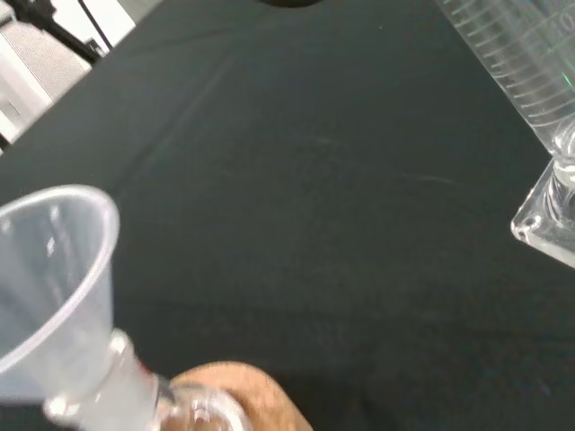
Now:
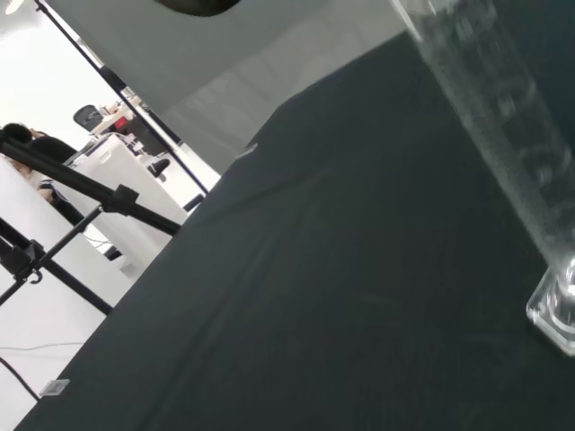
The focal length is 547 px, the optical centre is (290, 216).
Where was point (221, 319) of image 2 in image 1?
[161, 143]
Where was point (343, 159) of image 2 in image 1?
[296, 10]
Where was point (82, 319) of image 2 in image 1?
out of view
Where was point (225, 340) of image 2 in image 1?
[168, 162]
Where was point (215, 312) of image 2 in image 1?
[153, 138]
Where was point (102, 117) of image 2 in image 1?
out of view
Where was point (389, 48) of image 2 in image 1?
out of view
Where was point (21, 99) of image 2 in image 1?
out of view
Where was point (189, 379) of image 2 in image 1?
[128, 192]
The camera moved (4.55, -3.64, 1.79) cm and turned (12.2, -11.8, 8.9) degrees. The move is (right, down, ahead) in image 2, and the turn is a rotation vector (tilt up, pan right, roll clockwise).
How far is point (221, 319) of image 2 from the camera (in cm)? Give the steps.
Match in image 1: (161, 143)
Lens distortion: small
With the camera's turn undone = (161, 143) rotated by (-12.2, 11.8, -8.9) degrees = (276, 272)
Parallax in x = 276 − 221 = 55 px
Pixels from centre = 276 − 290 = -14 px
Depth = (focal length × move right − pixels from centre × move ahead) ÷ parallax = (547 × 4.55 − (-14) × 1.79) ÷ 55 = (2488.85 − (-25.06)) ÷ 55 = 2513.91 ÷ 55 = 45.7 cm
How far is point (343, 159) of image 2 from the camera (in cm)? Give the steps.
Match in image 1: (296, 10)
Lens distortion: small
With the camera's turn undone = (296, 10) rotated by (-12.2, 11.8, -8.9) degrees = (385, 125)
Parallax in x = 385 − 343 = 42 px
Pixels from centre = 385 − 290 = 95 px
Depth = (focal length × move right − pixels from centre × move ahead) ÷ parallax = (547 × 4.55 − 95 × 1.79) ÷ 42 = (2488.85 − 170.05) ÷ 42 = 2318.8 ÷ 42 = 55.2 cm
